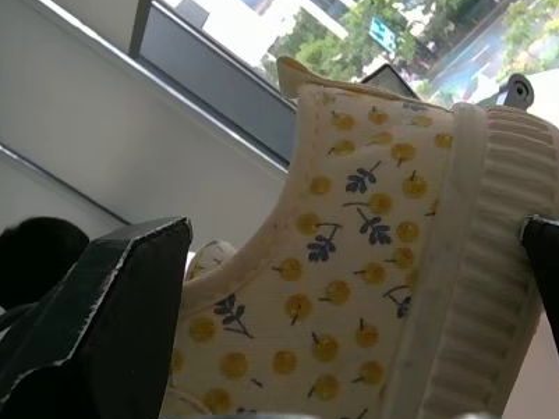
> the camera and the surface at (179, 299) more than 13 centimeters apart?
no
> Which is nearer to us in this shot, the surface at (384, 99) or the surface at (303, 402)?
the surface at (303, 402)
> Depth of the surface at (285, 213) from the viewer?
approx. 11.6 centimeters
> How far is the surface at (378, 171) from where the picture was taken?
approx. 11.5 centimeters
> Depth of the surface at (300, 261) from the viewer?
approx. 11.3 centimeters
